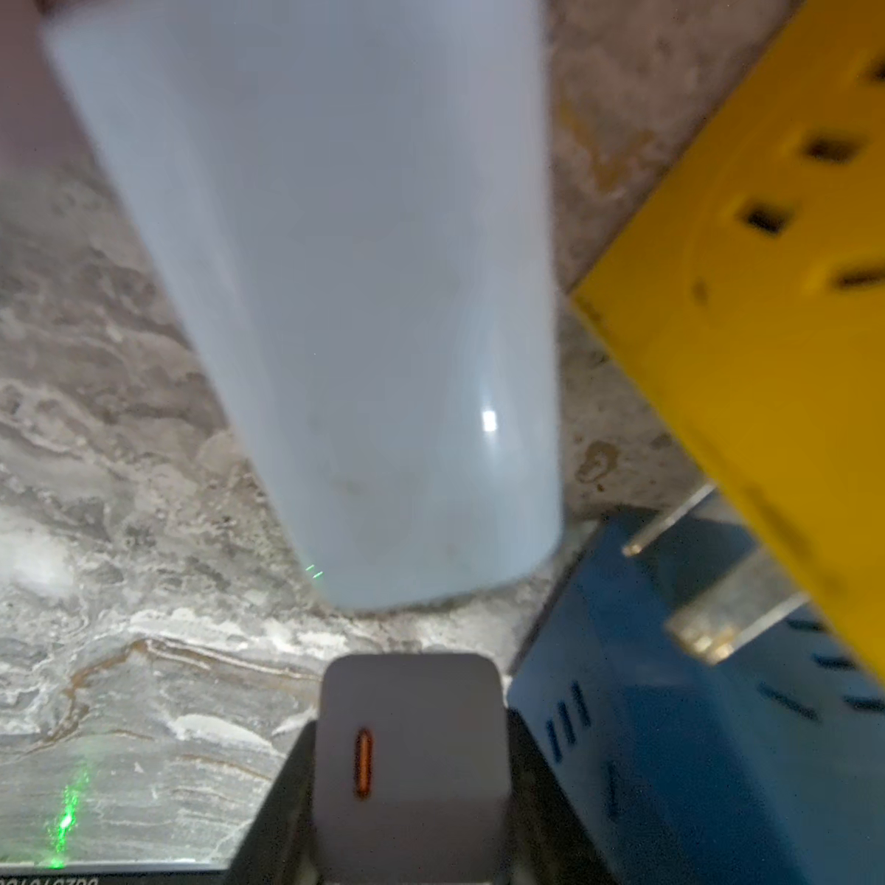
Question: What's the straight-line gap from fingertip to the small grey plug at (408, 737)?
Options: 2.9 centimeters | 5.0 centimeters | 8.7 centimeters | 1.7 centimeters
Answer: 2.9 centimeters

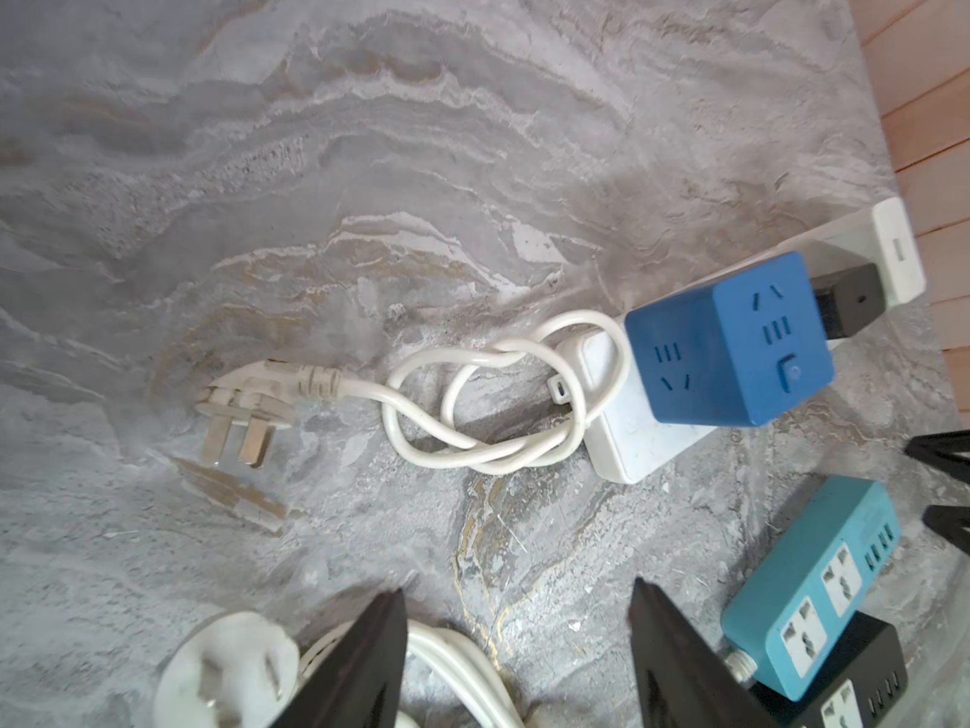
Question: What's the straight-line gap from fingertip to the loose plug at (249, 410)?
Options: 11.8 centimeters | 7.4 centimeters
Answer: 11.8 centimeters

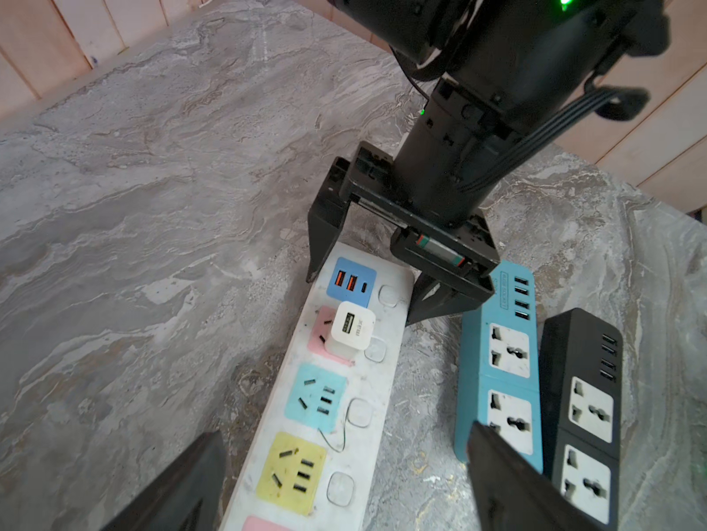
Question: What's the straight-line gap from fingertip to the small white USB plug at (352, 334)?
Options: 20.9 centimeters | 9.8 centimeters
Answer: 9.8 centimeters

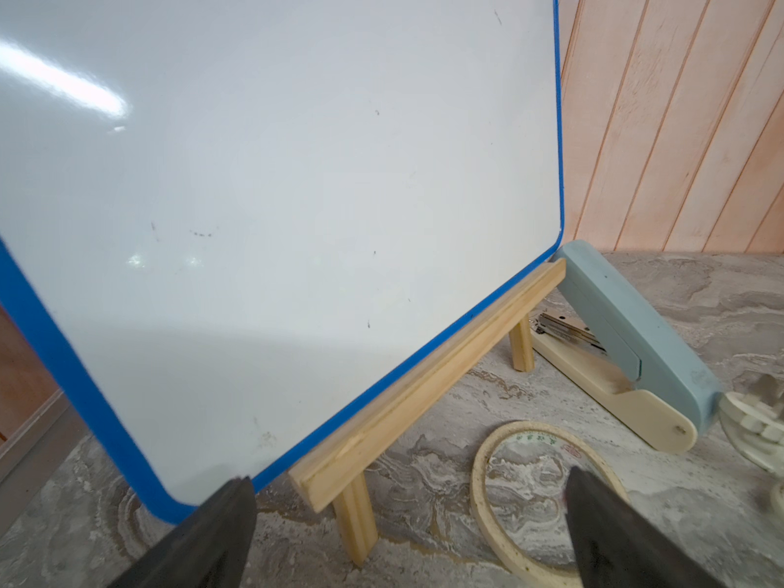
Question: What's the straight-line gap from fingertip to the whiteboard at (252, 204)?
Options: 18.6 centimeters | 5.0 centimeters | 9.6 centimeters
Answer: 9.6 centimeters

